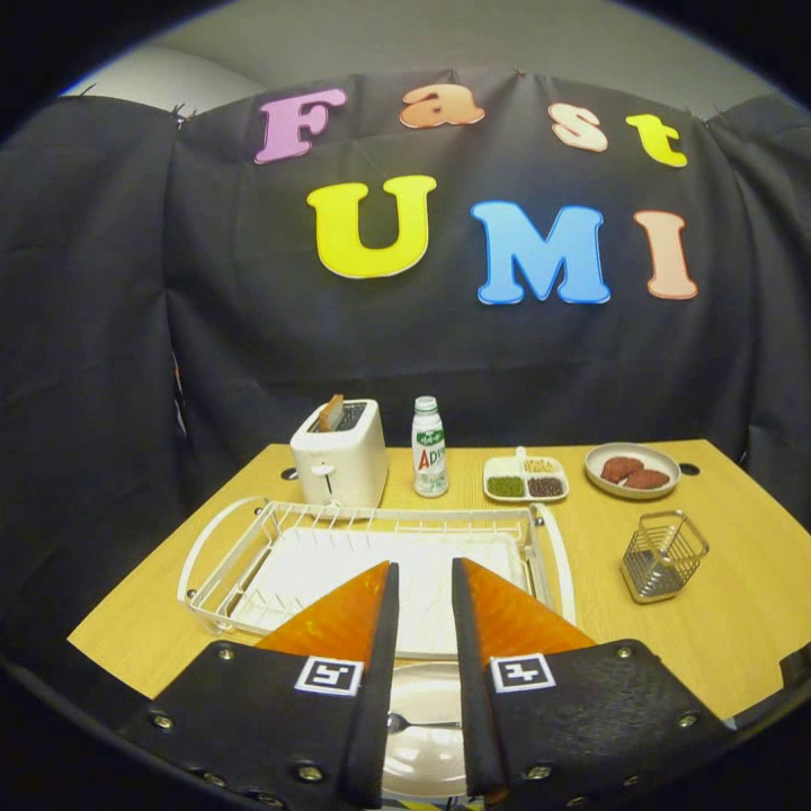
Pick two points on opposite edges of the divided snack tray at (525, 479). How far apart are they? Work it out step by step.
Real size ~ 15.7 cm
Edge pixels: (482, 475), (566, 475)
Apparent size = 566 - 482 = 84 px
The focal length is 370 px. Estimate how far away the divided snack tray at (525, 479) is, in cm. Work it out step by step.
Distance from the camera = focal length * real size / apparent size = 370 * 15.7 / 84 = 69.2 cm
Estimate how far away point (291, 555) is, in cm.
47.3
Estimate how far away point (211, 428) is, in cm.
89.7
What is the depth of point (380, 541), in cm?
50.9
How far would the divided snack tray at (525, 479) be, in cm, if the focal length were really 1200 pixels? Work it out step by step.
Distance from the camera = focal length * real size / apparent size = 1200 * 15.7 / 84 = 224.3 cm
